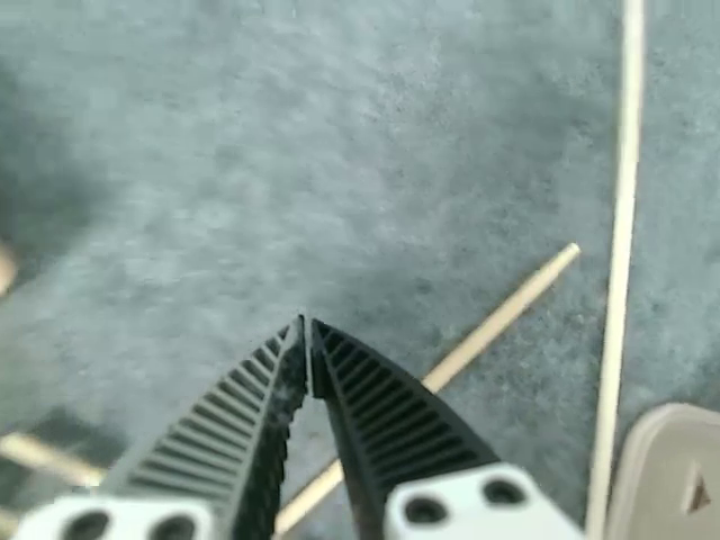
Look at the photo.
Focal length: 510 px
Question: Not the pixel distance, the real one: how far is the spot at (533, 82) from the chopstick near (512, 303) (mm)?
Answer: 76 millimeters

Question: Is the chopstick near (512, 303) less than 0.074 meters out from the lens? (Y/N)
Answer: N

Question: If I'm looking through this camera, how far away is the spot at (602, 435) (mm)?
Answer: 169 millimeters

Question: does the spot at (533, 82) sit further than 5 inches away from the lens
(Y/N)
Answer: Y

